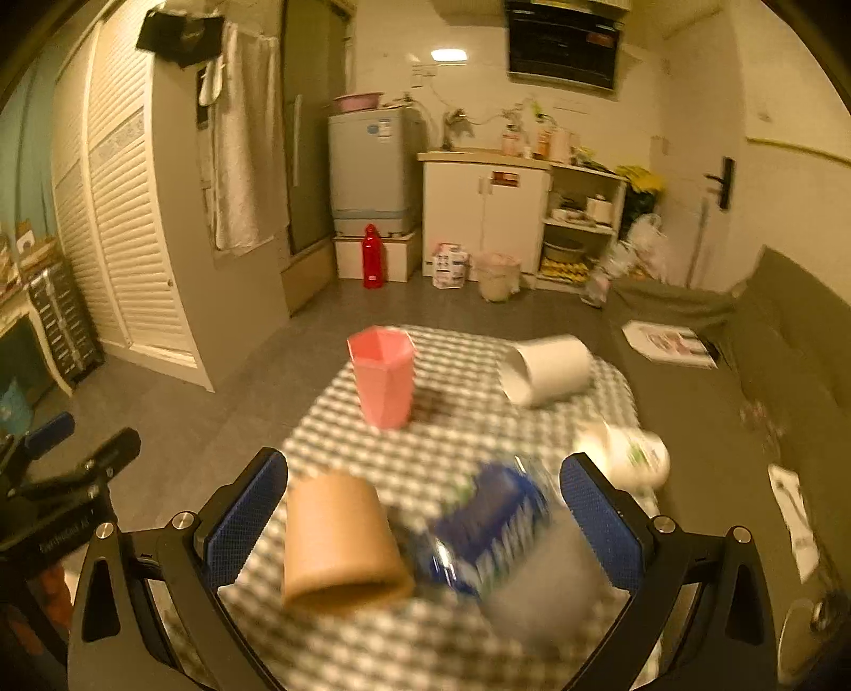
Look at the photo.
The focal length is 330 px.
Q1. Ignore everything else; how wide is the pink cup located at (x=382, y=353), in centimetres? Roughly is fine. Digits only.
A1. 6

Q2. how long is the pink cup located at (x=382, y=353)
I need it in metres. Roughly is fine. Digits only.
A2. 0.11

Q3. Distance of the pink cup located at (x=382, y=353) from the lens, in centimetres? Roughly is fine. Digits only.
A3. 34

